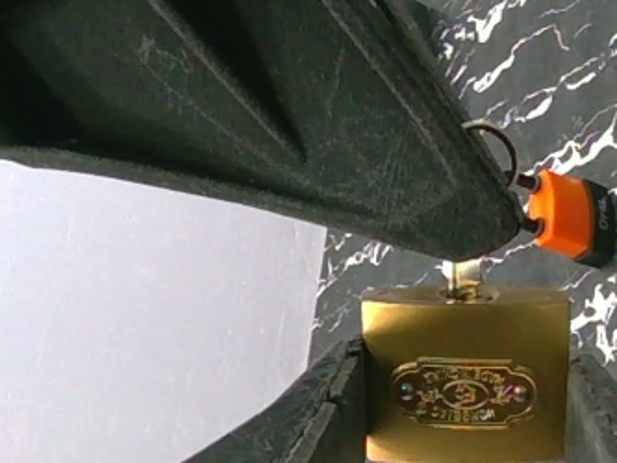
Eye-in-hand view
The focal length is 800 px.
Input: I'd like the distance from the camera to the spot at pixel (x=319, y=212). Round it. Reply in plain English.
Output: Relative to the camera, the spot at pixel (x=319, y=212) sits at a depth of 14 cm.
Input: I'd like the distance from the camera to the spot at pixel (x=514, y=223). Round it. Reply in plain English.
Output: Relative to the camera, the spot at pixel (x=514, y=223) sits at a depth of 13 cm.
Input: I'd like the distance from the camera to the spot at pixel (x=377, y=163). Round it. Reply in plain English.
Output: Relative to the camera, the spot at pixel (x=377, y=163) sits at a depth of 13 cm.
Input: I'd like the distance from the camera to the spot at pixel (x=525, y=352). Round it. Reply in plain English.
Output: Relative to the camera, the spot at pixel (x=525, y=352) sits at a depth of 13 cm.
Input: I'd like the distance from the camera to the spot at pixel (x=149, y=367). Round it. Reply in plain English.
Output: Relative to the camera, the spot at pixel (x=149, y=367) sits at a depth of 74 cm.
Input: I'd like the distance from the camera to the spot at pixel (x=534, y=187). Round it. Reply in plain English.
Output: Relative to the camera, the spot at pixel (x=534, y=187) sits at a depth of 41 cm.
